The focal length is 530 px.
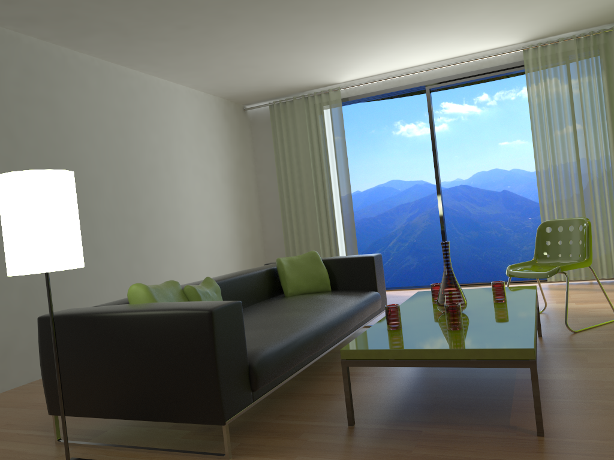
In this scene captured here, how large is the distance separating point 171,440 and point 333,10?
11.3 feet

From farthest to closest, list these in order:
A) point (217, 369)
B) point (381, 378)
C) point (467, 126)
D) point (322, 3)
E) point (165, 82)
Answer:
1. point (467, 126)
2. point (165, 82)
3. point (322, 3)
4. point (381, 378)
5. point (217, 369)

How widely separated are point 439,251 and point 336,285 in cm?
846

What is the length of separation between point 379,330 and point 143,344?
115 centimetres

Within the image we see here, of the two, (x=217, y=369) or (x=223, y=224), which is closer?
(x=217, y=369)

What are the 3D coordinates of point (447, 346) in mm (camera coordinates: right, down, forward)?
(590, 491, 2239)

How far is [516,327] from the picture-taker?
2447 mm

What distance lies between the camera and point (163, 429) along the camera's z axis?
102 inches

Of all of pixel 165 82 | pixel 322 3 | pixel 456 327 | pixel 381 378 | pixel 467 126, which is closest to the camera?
pixel 456 327

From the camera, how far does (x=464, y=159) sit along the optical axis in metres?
12.1

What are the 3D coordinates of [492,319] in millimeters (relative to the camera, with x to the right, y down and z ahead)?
(932, 450, 2671)

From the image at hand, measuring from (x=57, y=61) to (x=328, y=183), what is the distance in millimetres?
3430

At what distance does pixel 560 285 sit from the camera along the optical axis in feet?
18.5

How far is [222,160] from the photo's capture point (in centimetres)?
656

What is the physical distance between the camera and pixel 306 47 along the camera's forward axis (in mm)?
5143

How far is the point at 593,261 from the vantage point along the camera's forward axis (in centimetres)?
560

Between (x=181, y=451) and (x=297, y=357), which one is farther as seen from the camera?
(x=297, y=357)

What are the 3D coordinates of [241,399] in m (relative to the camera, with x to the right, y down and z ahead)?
(-0.28, 0.73, 2.29)

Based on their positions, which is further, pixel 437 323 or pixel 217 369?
pixel 437 323

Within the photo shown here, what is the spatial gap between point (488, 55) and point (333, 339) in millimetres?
4191

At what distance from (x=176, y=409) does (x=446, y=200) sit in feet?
35.5

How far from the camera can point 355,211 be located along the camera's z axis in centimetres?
1252

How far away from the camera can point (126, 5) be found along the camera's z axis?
3.82m
